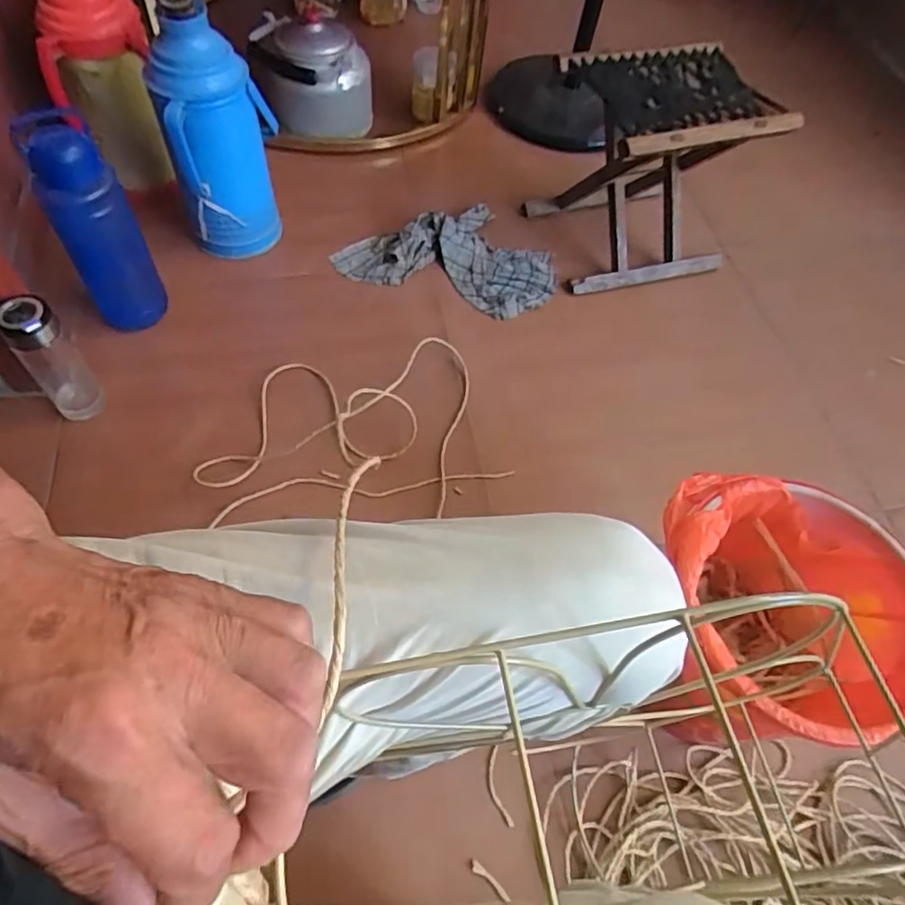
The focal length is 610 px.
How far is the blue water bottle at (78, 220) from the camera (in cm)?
87.8
